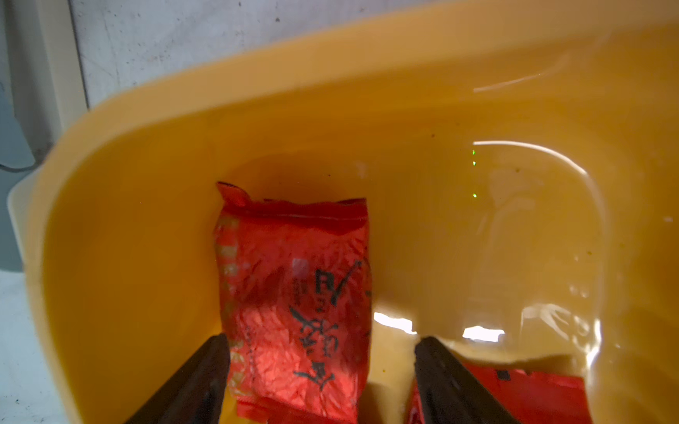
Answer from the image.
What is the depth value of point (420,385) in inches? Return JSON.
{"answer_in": 4.1}
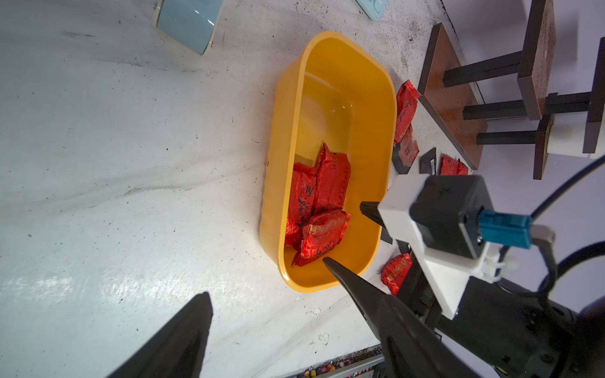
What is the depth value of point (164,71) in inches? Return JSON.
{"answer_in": 7.1}
